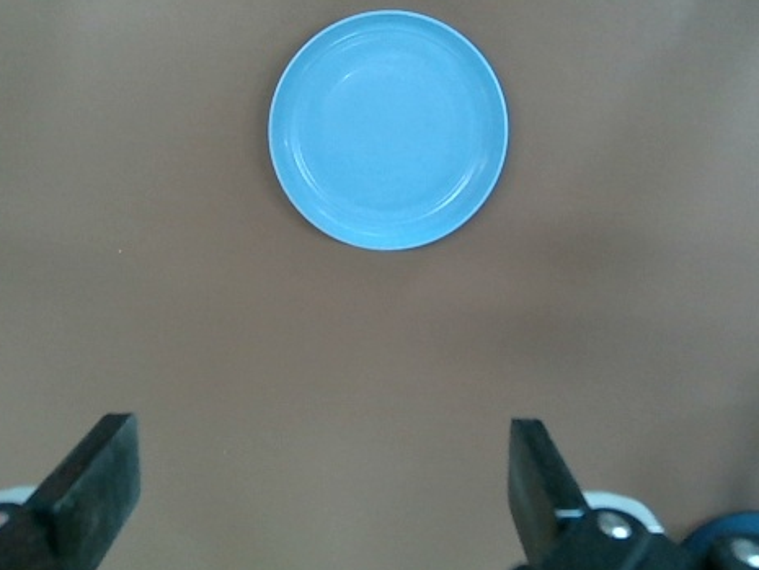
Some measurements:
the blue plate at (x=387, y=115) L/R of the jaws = right
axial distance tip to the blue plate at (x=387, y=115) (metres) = 0.388
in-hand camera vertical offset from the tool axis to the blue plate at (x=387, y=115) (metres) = up: 0.091
